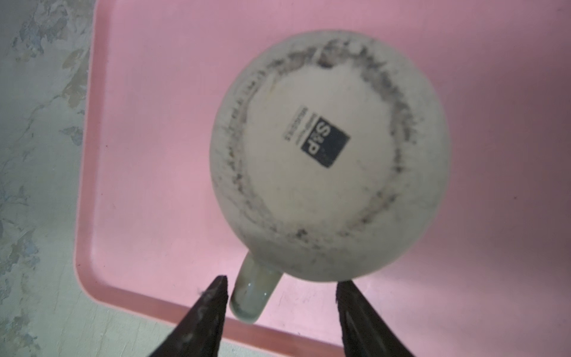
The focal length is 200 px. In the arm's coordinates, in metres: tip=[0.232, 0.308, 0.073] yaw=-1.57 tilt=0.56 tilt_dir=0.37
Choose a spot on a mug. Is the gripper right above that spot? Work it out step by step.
Mug: pixel (302, 104)
Where the gripper would land: (280, 290)
Offset right in the picture: about 0.014 m
Offset up in the picture: about 0.072 m
Picture right, in the arm's axes = (cos(yaw), sin(yaw)) = (cos(-1.57), sin(-1.57)) = (0.001, -1.000)
Picture up, in the arm's axes = (-sin(yaw), cos(yaw)) = (1.000, 0.001)
Move = offset right * picture right + offset up * picture up = 0.014 * (0.001, -1.000) + 0.072 * (1.000, 0.001) = (0.072, -0.014) m
Target = tip + move = (0.232, 0.308) + (0.072, -0.014) = (0.304, 0.294) m
Length of the move = sqrt(0.072^2 + (-0.014)^2) = 0.073 m
Lined up (within 0.02 m)? 0.073 >= 0.02, so no
